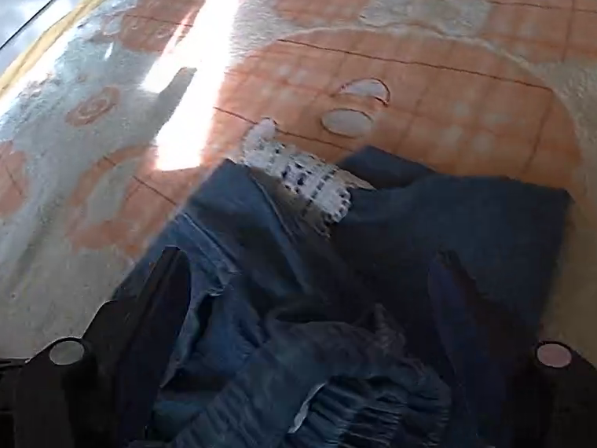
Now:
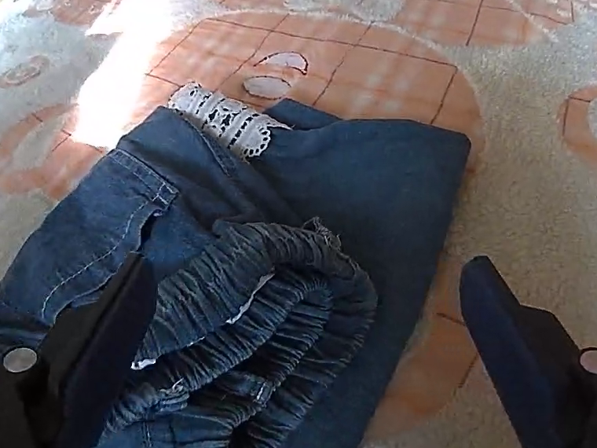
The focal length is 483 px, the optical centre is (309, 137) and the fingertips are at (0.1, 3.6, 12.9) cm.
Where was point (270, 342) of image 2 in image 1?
[342, 446]
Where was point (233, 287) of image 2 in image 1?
[283, 403]
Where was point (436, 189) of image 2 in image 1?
[532, 260]
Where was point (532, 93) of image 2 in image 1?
out of view
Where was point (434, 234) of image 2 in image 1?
[530, 313]
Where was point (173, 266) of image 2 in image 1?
[232, 365]
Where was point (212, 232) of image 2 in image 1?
[264, 327]
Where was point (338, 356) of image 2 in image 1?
out of view
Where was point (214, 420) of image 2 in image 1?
out of view
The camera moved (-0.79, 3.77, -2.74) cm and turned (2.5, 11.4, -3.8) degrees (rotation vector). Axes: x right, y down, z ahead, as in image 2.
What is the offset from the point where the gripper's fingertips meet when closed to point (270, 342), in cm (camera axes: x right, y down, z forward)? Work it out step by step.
Same point in image 1: (342, 446)
Lens distortion: too large to triangulate
Depth ≈ 15.8 cm
Right of the camera ≈ -1.4 cm
Down from the camera ≈ 7.2 cm
From the fingertips = (right, down, depth) - fingertips = (-1.4, 7.2, 15.8) - (0.1, 3.6, 12.9) = (-1.5, 3.6, 2.9) cm
Would closing now pinch that exact spot? no
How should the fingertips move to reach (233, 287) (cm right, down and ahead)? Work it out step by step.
Same point in image 1: (283, 403)
Lens distortion: too large to triangulate
Depth ≈ 14.9 cm
Right of the camera ≈ -2.4 cm
Down from the camera ≈ 4.8 cm
From the fingertips = (right, down, depth) - fingertips = (-2.4, 4.8, 14.9) - (0.1, 3.6, 12.9) = (-2.5, 1.2, 2.0) cm
Would closing now pinch that exact spot? no
